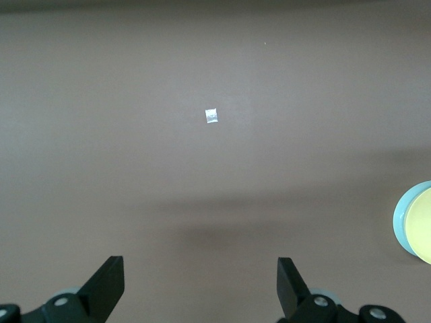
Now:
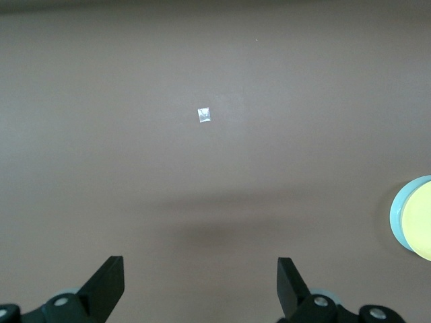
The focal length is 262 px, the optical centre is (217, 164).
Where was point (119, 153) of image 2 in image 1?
[126, 151]
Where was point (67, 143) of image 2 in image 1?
[75, 141]
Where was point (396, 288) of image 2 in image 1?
[399, 292]
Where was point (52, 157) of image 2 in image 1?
[60, 154]
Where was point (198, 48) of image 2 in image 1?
[207, 50]
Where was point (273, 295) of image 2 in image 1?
[275, 296]
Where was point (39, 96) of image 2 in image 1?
[49, 94]
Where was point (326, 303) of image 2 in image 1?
on the gripper
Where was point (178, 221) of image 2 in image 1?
[183, 220]
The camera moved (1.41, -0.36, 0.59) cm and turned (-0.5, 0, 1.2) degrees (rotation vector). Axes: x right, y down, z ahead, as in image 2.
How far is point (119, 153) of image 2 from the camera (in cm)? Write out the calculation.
In image 1: (126, 151)
Lens distortion: small
With the camera's turn undone = (126, 151) rotated by (0.5, 0, -1.2) degrees = (126, 151)
Shift in x = 126 - 119 = 7 px, too small to triangulate
Depth by eye: about 58.4 cm
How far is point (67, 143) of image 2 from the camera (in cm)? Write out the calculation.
In image 1: (75, 141)
Lens distortion: small
With the camera's turn undone = (75, 141) rotated by (0.5, 0, -1.2) degrees = (74, 142)
Shift in x = 74 - 67 = 7 px, too small to triangulate
Depth by eye: about 58.6 cm
